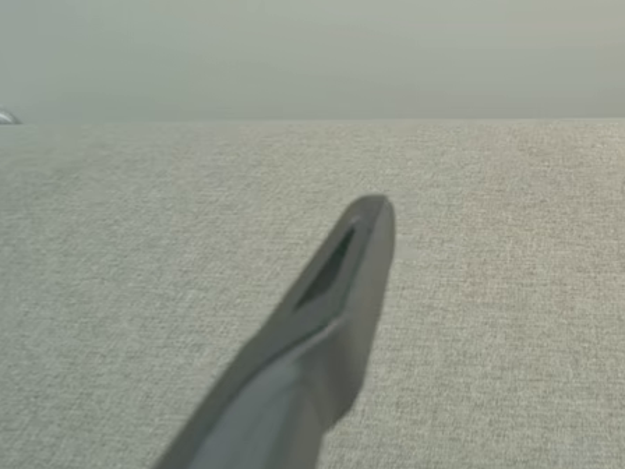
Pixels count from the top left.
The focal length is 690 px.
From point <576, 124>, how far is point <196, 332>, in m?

about 0.259 m

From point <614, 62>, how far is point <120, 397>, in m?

about 0.497 m

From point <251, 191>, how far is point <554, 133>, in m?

about 0.186 m

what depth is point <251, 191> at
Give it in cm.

about 40.9 cm

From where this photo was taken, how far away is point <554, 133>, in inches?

about 16.1 in

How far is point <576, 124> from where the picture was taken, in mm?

about 416 mm

